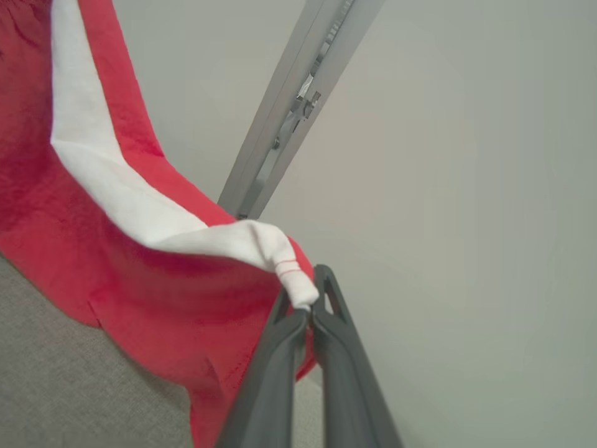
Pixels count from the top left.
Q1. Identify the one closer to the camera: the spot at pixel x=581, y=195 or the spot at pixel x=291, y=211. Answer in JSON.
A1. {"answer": "spot at pixel x=581, y=195"}

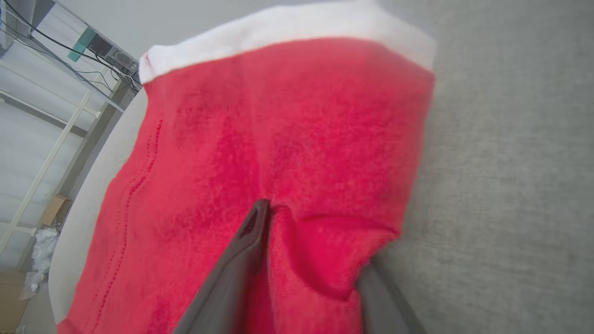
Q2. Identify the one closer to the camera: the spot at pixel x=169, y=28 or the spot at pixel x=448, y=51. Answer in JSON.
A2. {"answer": "spot at pixel x=448, y=51"}

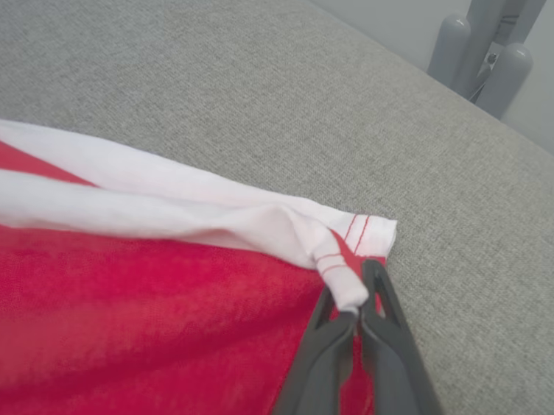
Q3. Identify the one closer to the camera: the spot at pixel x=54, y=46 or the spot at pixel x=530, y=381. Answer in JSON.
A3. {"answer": "spot at pixel x=530, y=381"}

